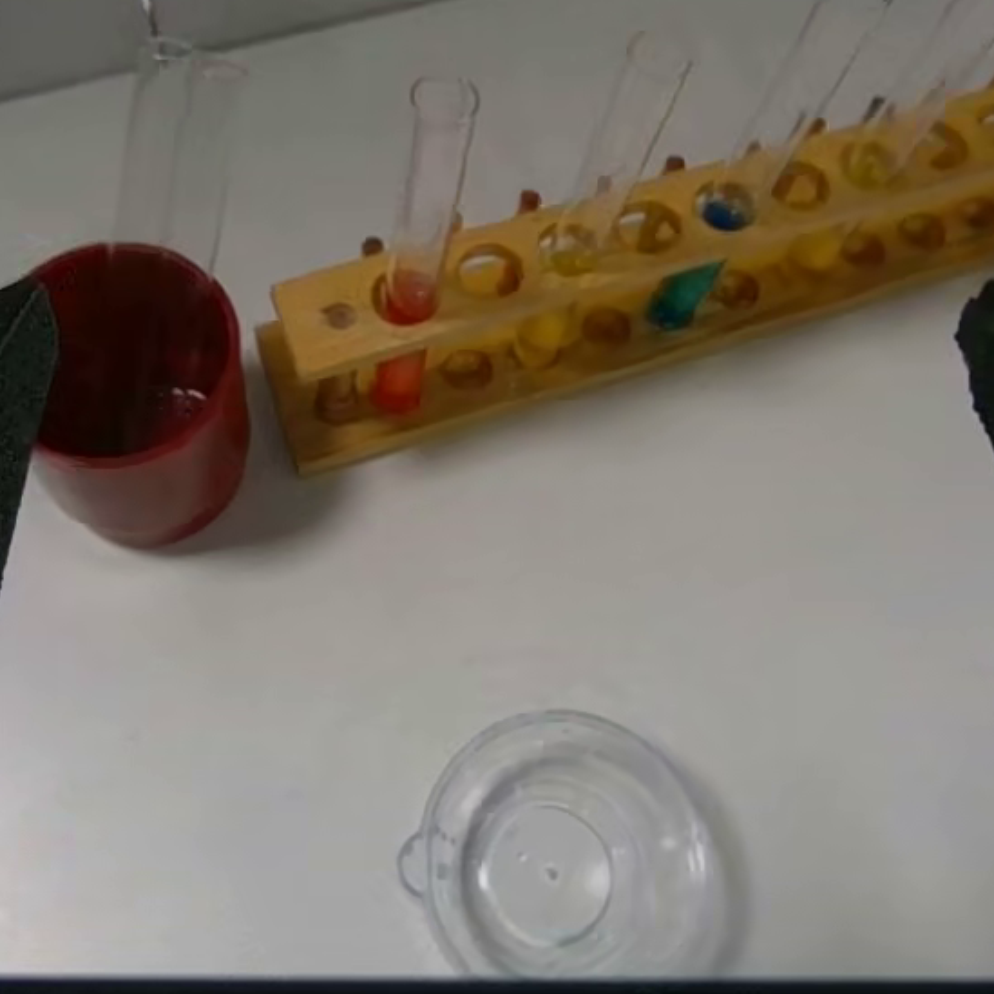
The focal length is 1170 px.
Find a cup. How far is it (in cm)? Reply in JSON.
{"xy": [138, 460], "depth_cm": 36.0}
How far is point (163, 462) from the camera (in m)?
0.367
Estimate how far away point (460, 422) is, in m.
0.452
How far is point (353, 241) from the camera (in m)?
0.504
